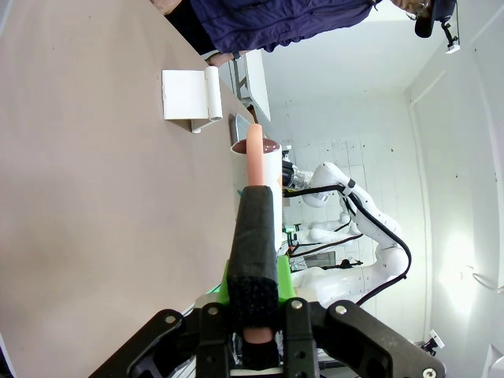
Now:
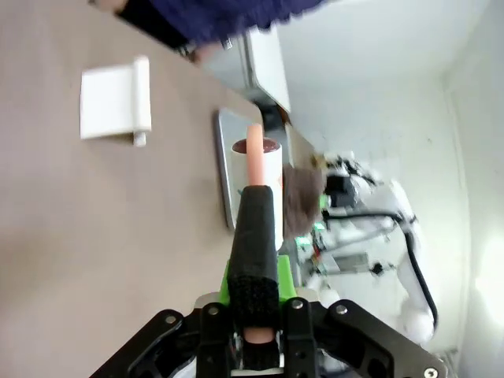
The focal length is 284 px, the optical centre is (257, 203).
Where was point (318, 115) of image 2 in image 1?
[286, 125]
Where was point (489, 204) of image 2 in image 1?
[449, 205]
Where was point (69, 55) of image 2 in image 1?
[154, 51]
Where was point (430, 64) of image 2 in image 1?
[394, 79]
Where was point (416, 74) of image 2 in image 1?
[381, 87]
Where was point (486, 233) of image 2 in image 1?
[447, 231]
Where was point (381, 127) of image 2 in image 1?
[346, 137]
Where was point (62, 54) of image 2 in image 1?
[151, 49]
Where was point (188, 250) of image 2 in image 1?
[221, 223]
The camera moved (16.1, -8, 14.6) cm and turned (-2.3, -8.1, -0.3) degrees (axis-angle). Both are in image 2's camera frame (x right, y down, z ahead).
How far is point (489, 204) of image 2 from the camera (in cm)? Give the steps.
In image 1: (449, 205)
Lens distortion: too large to triangulate
Depth ≈ 217.0 cm
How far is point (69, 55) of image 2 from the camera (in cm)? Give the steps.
In image 1: (154, 51)
Lens distortion: too large to triangulate
Depth ≈ 32.6 cm
